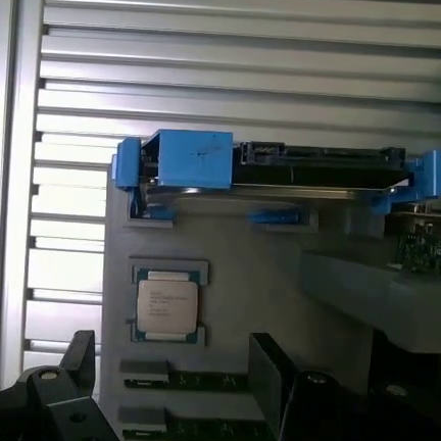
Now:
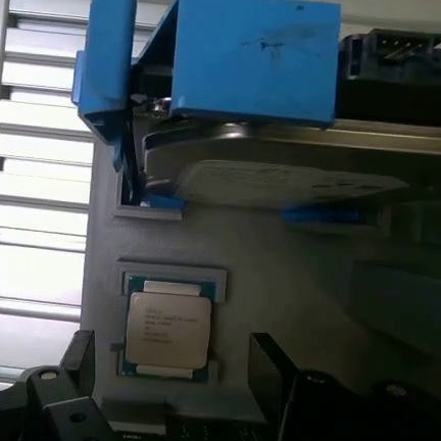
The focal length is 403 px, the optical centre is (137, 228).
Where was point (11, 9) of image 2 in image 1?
[41, 75]
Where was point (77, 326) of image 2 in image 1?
[99, 308]
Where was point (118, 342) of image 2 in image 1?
[131, 317]
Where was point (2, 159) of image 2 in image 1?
[38, 186]
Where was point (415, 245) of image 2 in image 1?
[346, 237]
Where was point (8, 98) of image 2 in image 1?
[41, 140]
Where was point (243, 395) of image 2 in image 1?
[225, 353]
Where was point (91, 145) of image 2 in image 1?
[105, 173]
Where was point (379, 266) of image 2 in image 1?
[315, 254]
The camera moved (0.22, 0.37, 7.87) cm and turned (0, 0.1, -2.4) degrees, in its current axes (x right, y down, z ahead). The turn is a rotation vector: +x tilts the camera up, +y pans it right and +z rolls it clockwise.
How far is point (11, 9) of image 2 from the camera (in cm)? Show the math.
In image 1: (41, 75)
Lens distortion: small
With the camera's turn undone = (41, 75) rotated by (0, -0.1, 2.4) degrees = (47, 71)
Disparity in y = 71 - 9 = 62 px
Pixels from centre = 71 - 228 = -157 px
Depth = (focal length · move down - pixels from centre · move ahead) / disparity = (403 · 0.37 - (-157) · 7.87) / 62 = (149.11 - (-1235.59)) / 62 = 1384.7 / 62 = 22.3 cm
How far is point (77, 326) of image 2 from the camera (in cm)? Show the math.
In image 1: (99, 308)
Lens distortion: small
With the camera's turn undone = (99, 308) rotated by (0, -0.1, 2.4) degrees = (95, 306)
Disparity in y = 306 - 326 = -20 px
Pixels from centre = 306 - 228 = 78 px
Depth = (focal length · move down - pixels from centre · move ahead) / disparity = (403 · 0.37 - 78 · 7.87) / (-20) = (149.11 - 613.86) / (-20) = -464.75 / (-20) = 23.2 cm
